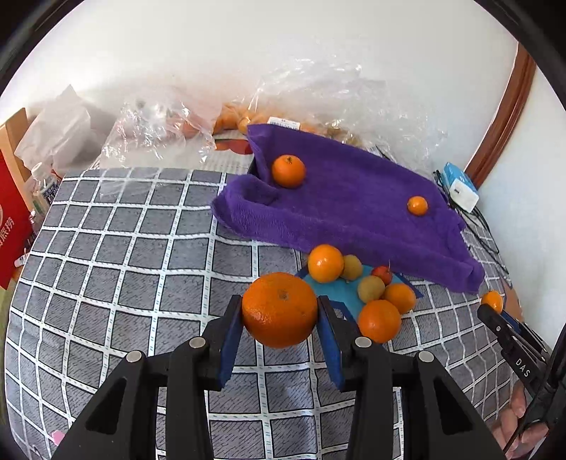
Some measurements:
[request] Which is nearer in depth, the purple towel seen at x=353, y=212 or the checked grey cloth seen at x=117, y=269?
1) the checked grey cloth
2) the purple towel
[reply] 1
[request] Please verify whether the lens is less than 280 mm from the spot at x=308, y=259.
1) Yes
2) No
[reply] 1
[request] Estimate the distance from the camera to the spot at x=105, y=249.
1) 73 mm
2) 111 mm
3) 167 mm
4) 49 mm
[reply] 3
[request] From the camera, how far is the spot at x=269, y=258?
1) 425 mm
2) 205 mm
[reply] 2
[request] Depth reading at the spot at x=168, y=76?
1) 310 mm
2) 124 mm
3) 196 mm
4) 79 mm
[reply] 1
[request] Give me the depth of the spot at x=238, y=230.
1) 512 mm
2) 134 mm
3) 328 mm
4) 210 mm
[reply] 4
